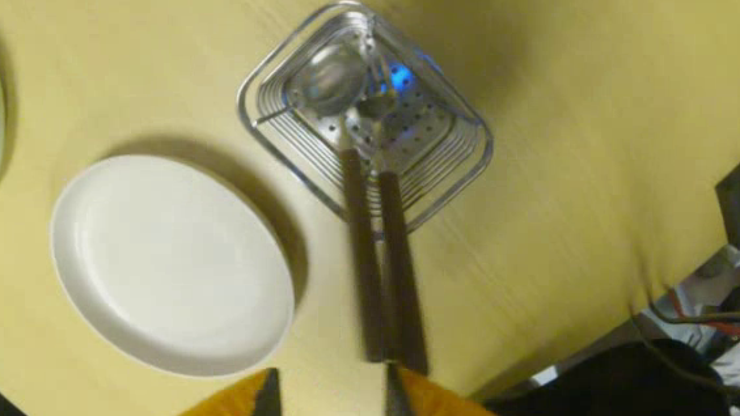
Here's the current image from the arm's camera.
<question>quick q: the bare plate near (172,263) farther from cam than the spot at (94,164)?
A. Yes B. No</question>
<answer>A. Yes</answer>
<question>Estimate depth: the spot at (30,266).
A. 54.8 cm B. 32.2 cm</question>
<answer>B. 32.2 cm</answer>
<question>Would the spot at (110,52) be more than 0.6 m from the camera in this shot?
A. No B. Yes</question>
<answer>A. No</answer>
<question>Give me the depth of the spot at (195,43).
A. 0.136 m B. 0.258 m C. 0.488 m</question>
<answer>B. 0.258 m</answer>
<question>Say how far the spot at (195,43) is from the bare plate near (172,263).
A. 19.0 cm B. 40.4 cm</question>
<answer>A. 19.0 cm</answer>
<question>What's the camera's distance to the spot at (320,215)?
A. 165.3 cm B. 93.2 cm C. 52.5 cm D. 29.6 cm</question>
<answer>D. 29.6 cm</answer>
